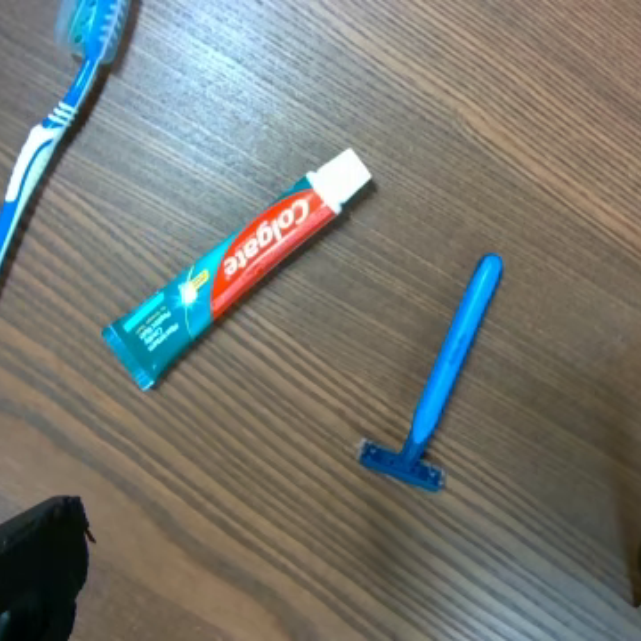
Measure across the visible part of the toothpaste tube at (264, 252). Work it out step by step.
True size: about 14.1 cm
Endpoints: (122, 361), (369, 173)
Size in the image = sqrt((369 - 122)^2 + (361 - 173)^2) = 310 px
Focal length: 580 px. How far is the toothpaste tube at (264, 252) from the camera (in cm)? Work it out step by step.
Distance = focal length * true size / size in the image = 580 * 14.1 / 310 = 26.4 cm
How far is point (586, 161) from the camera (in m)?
0.260
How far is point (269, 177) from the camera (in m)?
0.263
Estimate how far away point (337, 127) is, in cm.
25.9
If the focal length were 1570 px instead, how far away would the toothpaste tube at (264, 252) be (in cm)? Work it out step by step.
Distance = focal length * true size / size in the image = 1570 * 14.1 / 310 = 71.4 cm
